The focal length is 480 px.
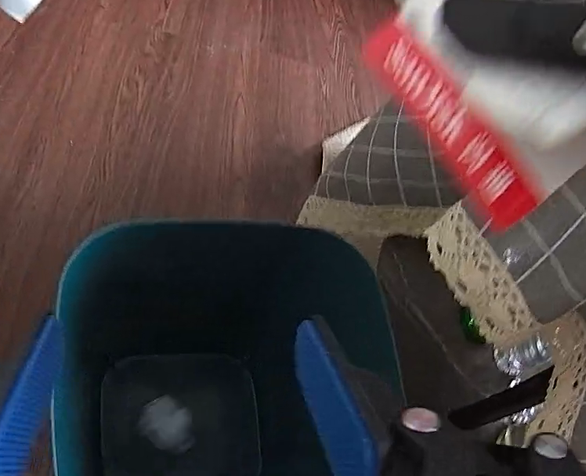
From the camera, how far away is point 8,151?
23.52 inches

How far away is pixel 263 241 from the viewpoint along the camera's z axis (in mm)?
354

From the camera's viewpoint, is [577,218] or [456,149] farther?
[577,218]

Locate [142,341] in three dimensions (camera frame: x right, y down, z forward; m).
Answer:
(-0.162, 0.117, 0.504)

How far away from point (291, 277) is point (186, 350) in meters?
0.21

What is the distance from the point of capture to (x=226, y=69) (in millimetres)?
813

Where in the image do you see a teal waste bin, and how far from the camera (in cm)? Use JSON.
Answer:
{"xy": [219, 229], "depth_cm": 32.9}

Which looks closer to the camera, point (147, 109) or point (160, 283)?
point (160, 283)

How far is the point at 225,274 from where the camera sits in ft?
1.31

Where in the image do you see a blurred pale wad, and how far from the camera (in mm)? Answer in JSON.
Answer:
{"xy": [168, 421], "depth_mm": 503}

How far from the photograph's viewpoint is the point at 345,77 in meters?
0.90

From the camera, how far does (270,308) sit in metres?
0.46

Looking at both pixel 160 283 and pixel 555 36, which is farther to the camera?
pixel 160 283

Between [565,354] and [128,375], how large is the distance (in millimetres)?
444

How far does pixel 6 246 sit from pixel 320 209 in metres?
0.40

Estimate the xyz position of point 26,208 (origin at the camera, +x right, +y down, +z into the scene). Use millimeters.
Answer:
(-352, -36, 569)

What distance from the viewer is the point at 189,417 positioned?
512mm

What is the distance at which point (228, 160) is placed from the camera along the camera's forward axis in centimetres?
71.5

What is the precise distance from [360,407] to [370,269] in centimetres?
25.6
